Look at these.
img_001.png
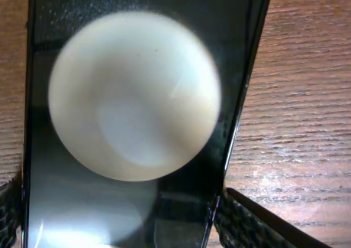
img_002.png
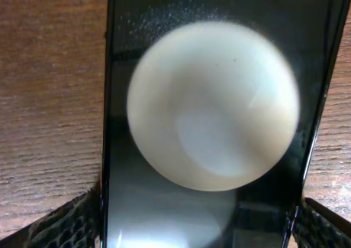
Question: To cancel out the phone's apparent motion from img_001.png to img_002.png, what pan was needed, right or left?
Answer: right

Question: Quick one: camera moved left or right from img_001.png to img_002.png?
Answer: left

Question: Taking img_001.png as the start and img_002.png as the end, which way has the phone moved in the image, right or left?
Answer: right

